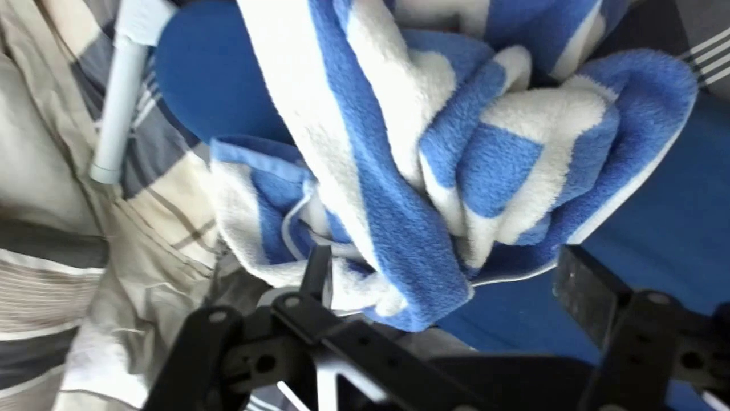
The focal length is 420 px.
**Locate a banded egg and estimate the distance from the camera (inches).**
I can't answer that: there isn't a banded egg in the photo.

